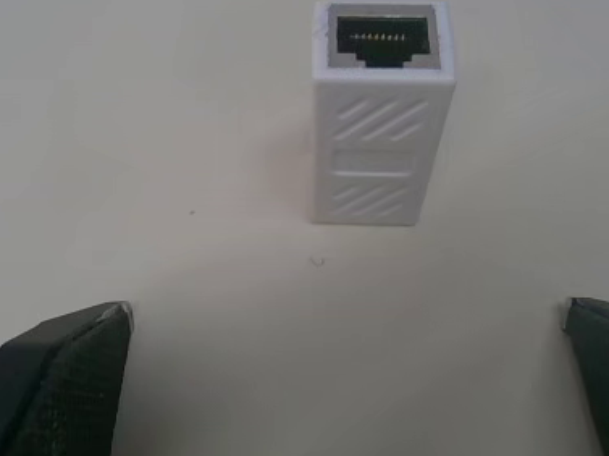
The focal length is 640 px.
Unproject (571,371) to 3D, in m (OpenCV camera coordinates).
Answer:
(0.043, 0.023, 0.102)

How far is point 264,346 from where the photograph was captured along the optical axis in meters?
0.104

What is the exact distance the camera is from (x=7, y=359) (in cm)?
7.0

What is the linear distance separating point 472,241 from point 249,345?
0.045 metres

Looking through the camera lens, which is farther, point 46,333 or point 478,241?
point 478,241

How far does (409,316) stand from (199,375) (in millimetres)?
37

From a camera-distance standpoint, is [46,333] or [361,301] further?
[361,301]

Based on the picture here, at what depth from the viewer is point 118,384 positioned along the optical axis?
0.292ft

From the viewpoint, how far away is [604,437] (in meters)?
0.085

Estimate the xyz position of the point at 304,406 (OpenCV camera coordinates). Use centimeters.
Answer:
(0.0, 2.8, 9.9)

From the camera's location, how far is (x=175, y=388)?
0.326 ft

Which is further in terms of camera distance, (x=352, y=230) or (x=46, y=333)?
(x=352, y=230)

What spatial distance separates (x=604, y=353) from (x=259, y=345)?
0.171ft

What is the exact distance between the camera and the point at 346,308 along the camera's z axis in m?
0.109

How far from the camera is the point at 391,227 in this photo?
11.8 centimetres

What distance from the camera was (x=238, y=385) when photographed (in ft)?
0.329

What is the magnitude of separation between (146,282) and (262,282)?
20 mm

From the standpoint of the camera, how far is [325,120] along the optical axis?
9.8 cm

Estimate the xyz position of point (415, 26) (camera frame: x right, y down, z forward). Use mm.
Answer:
(17, -31, 99)

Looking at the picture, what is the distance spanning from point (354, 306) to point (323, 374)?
14 mm
